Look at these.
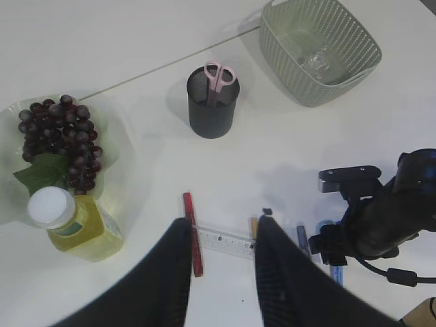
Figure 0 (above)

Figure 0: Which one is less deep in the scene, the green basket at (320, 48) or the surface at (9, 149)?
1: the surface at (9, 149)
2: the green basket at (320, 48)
1
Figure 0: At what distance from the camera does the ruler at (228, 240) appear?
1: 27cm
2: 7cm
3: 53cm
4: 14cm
3
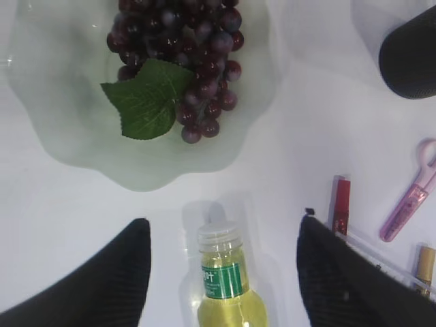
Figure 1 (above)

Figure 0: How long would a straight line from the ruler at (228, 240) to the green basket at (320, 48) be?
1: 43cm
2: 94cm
1
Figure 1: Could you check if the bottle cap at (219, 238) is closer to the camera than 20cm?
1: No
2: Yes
1
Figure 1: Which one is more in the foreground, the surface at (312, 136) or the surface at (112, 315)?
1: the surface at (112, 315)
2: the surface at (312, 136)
1
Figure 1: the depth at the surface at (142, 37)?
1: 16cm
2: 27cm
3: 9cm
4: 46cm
2
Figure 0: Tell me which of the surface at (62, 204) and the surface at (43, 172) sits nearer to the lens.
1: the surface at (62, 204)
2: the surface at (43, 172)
1
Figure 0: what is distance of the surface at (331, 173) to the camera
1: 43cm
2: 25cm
1
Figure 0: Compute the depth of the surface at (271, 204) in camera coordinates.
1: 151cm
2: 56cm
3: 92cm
2
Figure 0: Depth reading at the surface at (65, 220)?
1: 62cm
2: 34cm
2
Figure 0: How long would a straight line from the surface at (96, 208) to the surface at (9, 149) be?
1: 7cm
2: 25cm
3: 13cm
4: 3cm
2
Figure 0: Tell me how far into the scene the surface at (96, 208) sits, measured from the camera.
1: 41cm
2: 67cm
1
